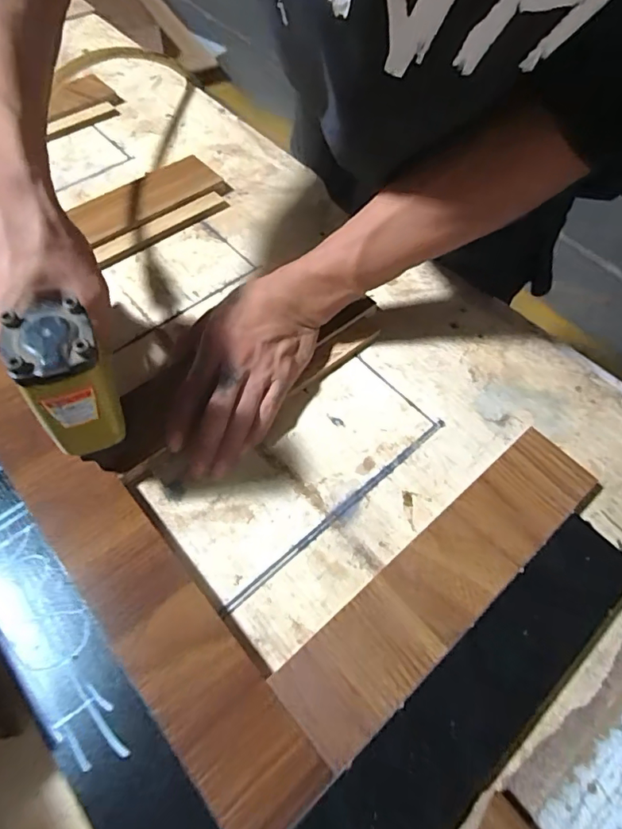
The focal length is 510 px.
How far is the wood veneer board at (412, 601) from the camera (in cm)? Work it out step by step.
Opposite edges: (300, 727), (571, 459)
Actual span: about 25.6 cm
Apparent span = sqrt((571 - 300)^2 + (727 - 459)^2) = 381 px
Distance = focal length * actual span / apparent span = 510 * 25.6 / 381 = 34.3 cm
